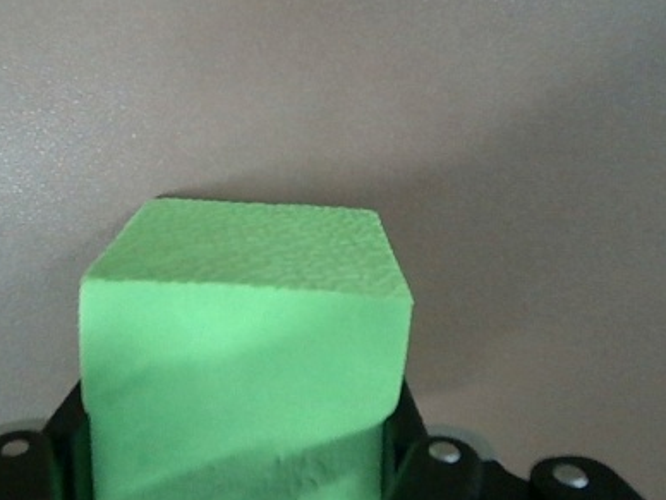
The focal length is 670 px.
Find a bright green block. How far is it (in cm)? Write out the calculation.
Location: (246, 327)
Edges: (83, 379), (400, 379)
Size in the image = 400 - 83 = 317 px
True size ≈ 5.9 cm
Depth = focal length × true size / size in the image = 670 × 5.9 / 317 = 12.5 cm
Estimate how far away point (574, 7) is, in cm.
17.4
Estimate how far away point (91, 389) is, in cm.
12.3
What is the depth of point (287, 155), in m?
0.178
